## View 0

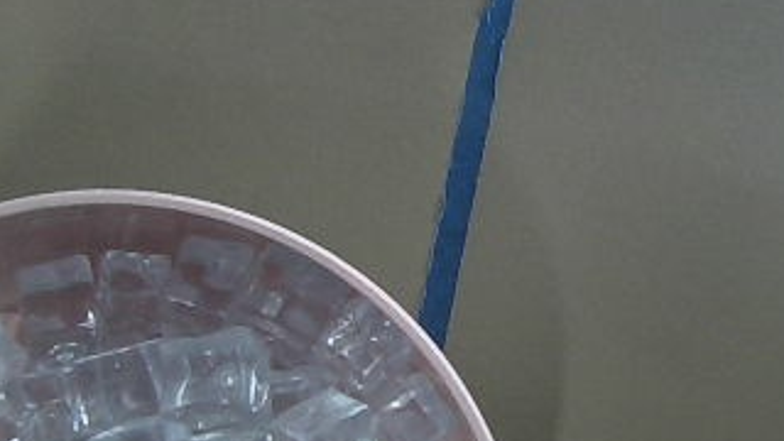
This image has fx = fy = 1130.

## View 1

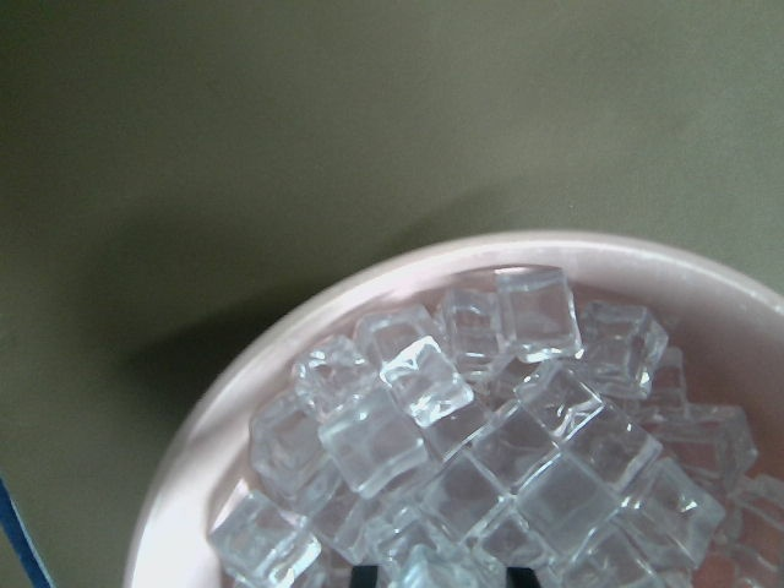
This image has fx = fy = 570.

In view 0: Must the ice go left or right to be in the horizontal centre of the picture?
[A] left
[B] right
[B]
